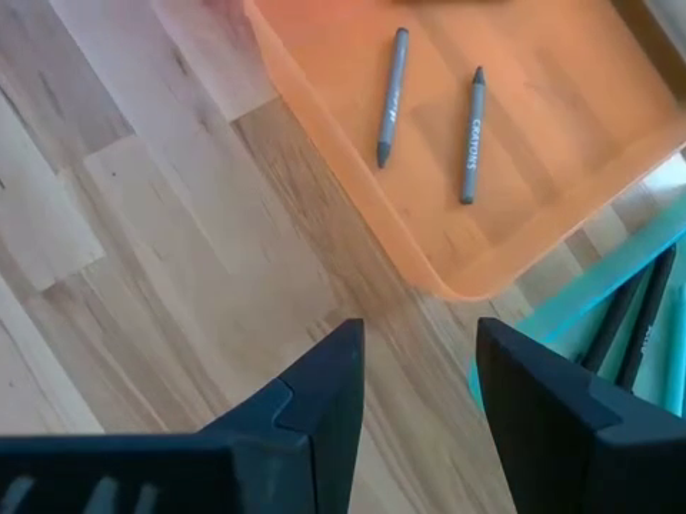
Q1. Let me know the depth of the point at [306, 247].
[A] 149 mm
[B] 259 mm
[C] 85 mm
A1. B

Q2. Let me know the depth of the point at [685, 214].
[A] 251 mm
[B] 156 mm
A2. A

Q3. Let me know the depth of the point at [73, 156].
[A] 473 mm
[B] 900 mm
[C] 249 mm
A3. C

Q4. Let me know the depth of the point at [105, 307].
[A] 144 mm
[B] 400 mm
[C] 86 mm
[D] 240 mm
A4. D

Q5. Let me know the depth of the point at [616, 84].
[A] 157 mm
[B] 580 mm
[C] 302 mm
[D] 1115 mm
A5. C

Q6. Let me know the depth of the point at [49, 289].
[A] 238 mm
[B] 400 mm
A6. A

